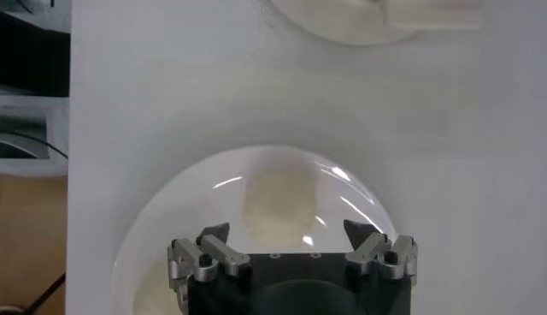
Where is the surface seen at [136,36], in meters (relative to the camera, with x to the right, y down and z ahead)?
(-0.152, -0.137, 0.304)

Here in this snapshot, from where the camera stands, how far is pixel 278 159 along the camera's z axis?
30.6cm

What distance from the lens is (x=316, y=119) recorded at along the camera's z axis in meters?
0.332

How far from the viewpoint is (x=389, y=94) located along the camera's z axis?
34.6 cm

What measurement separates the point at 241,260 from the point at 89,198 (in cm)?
23.1

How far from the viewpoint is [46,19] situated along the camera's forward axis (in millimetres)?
730

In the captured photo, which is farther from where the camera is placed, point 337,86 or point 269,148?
point 337,86

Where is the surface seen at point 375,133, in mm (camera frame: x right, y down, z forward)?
(122, -36, 342)

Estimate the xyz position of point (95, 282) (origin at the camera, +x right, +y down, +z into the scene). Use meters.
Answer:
(-0.192, 0.127, 0.296)

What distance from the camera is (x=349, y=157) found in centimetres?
33.7

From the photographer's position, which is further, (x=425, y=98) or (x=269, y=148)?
(x=425, y=98)

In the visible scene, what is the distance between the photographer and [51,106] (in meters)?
0.732

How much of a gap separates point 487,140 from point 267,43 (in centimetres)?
31.0

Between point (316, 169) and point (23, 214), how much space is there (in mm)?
1095

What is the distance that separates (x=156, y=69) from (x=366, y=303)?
0.298 m

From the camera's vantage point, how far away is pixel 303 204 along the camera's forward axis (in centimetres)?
32.1

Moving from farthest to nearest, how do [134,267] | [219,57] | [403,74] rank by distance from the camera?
[403,74], [219,57], [134,267]

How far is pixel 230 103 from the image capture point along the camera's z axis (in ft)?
1.042

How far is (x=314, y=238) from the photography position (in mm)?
326

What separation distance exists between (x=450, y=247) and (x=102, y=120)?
0.439 metres

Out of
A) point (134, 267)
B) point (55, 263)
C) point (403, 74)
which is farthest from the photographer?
point (55, 263)

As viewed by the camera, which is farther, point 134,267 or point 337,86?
point 337,86

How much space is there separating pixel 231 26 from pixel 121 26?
0.118 metres
